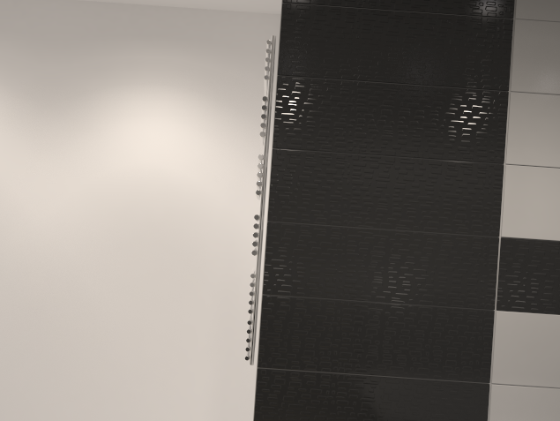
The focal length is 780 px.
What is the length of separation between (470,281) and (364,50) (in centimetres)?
97

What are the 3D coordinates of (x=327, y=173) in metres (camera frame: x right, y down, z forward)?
(0.18, -0.14, 2.99)

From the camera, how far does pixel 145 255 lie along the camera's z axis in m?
4.16

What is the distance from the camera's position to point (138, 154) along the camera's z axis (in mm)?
4175

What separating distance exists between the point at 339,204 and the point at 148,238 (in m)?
1.51

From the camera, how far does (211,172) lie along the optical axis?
13.7 feet

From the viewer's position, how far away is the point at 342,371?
2.98 meters

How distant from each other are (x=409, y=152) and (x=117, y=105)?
6.02 feet

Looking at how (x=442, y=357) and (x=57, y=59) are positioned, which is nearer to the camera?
(x=442, y=357)

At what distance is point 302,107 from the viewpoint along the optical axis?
9.84 feet

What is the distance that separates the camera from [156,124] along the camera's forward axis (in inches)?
165

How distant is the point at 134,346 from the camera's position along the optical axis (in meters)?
4.15

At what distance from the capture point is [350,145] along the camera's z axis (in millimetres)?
2998

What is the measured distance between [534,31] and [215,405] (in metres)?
2.45

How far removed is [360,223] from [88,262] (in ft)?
5.84

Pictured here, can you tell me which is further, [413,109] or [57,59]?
[57,59]

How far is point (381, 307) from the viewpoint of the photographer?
2985 millimetres

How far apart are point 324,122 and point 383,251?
1.79 feet

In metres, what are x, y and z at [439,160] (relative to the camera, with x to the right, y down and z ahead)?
(0.61, -0.19, 3.00)

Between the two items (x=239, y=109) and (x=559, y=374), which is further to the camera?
(x=239, y=109)

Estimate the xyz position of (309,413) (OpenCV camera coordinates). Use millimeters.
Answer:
(111, 773, 2971)
